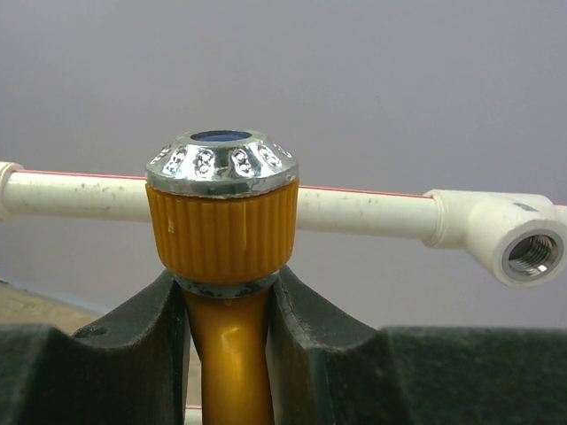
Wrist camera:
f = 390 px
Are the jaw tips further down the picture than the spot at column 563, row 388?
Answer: no
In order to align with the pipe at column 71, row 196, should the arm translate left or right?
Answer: left
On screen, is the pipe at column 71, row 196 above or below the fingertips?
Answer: above
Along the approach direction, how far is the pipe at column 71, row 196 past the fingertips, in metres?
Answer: 0.05
